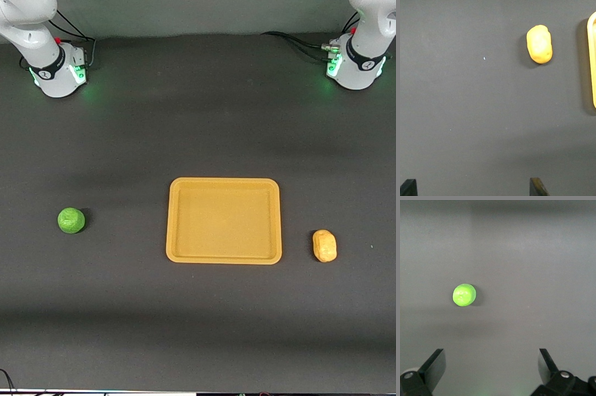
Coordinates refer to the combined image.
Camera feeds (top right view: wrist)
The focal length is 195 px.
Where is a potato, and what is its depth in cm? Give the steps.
Location: (540, 44)
Edges: (537, 25), (541, 64)
Size in pixels = √((541 − 537)² + (64 − 25)²) = 39 px
Real size ≈ 9.5 cm
Distance = focal length × real size / size in pixels = 195 × 9.5 / 39 = 47.5 cm
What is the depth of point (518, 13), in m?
0.507
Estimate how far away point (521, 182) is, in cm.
58.5
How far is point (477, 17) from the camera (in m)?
0.507
